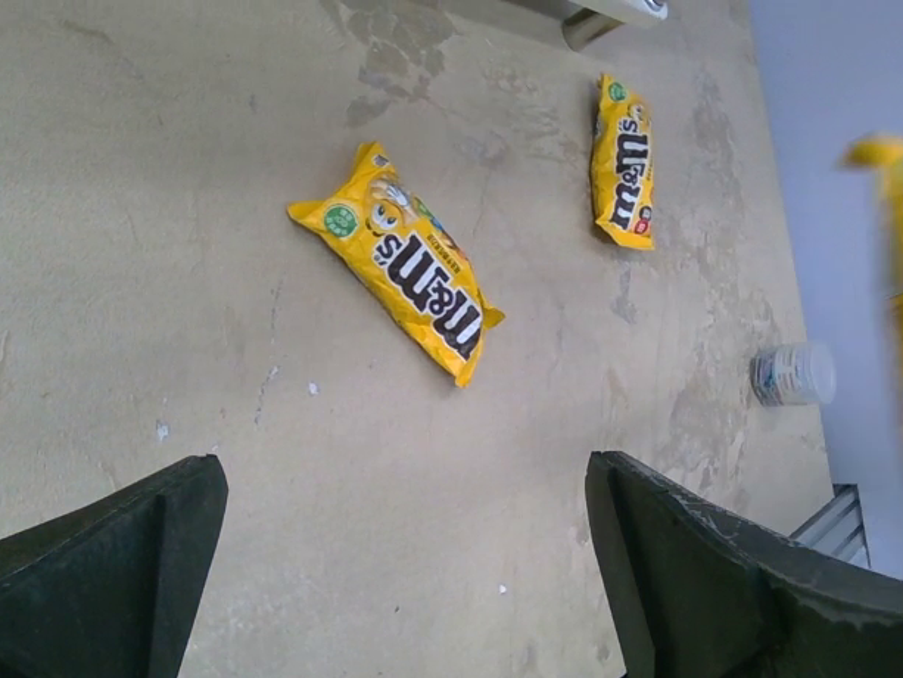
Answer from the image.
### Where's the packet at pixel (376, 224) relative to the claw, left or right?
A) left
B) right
A

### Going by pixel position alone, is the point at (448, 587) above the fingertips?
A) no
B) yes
A

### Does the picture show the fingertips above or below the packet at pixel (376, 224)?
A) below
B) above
A

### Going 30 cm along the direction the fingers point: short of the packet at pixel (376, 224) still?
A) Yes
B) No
B

